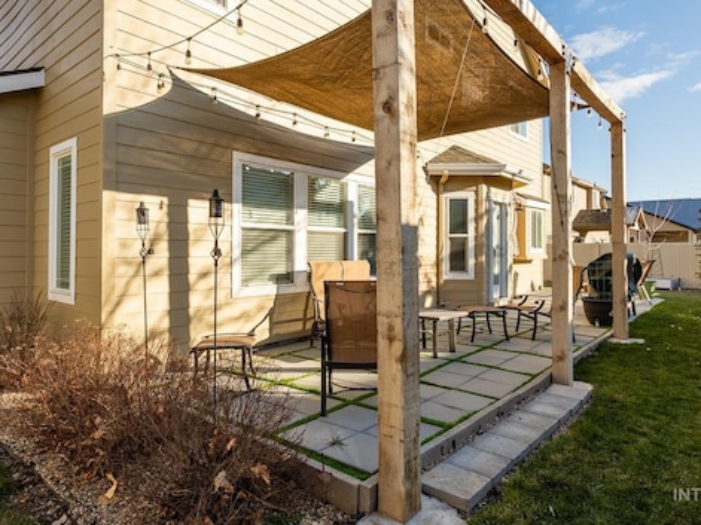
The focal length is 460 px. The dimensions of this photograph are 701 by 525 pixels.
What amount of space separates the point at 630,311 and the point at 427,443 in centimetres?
756

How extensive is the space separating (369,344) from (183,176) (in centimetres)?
269

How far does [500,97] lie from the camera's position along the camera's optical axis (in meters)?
4.89

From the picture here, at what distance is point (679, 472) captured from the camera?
286cm

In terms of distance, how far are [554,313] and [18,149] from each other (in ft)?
19.8

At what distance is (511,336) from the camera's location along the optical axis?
644 cm

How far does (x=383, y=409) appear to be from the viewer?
7.48ft

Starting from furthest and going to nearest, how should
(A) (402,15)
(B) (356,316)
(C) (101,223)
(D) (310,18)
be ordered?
(D) (310,18) → (C) (101,223) → (B) (356,316) → (A) (402,15)

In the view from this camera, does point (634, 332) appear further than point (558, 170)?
Yes

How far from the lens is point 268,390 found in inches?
152

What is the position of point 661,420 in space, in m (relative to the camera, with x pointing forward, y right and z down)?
(3.68, 2.42, 1.23)

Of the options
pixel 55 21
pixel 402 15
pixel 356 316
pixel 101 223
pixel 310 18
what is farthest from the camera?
pixel 310 18

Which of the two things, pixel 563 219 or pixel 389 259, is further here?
pixel 563 219

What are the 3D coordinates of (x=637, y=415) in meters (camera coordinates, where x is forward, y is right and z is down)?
(3.78, 2.30, 1.23)

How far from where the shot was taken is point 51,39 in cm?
499

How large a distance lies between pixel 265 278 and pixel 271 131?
1802 millimetres

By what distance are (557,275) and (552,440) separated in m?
1.60

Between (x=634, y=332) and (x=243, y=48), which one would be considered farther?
(x=634, y=332)

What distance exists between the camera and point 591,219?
60.0ft

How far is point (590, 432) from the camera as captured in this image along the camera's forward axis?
3.47 metres

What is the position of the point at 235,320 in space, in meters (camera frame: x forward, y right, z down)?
(5.21, -1.30, 0.65)

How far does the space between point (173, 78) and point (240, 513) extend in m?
4.10

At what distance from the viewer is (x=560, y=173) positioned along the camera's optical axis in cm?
427
